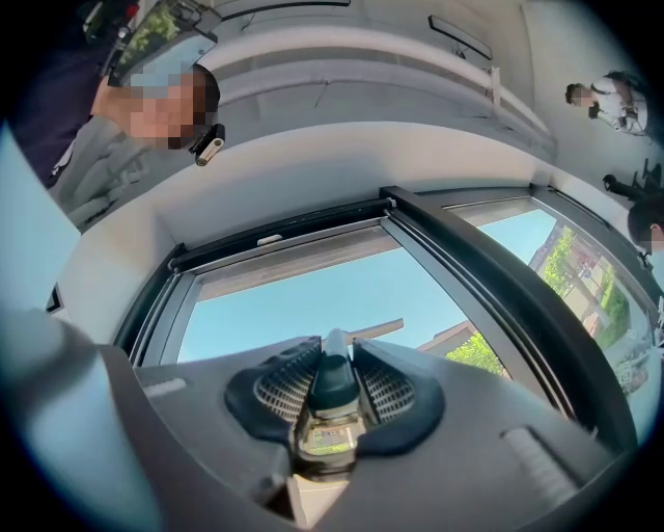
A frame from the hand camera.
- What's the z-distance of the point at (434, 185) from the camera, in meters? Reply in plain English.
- It's roughly 0.453m from the lens.
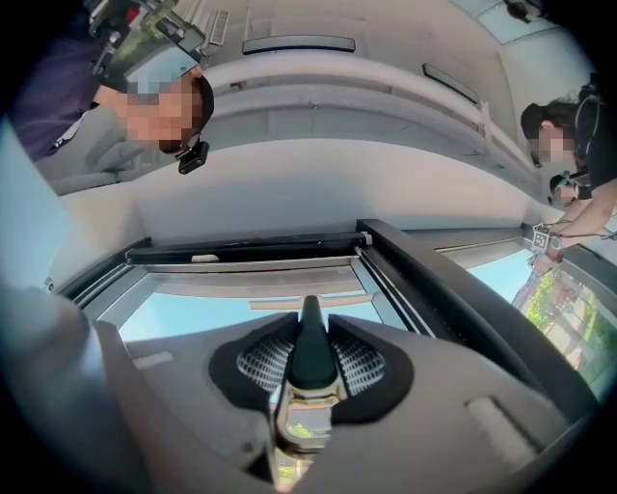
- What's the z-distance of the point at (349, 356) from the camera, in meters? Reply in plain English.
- It's roughly 0.079m from the lens.
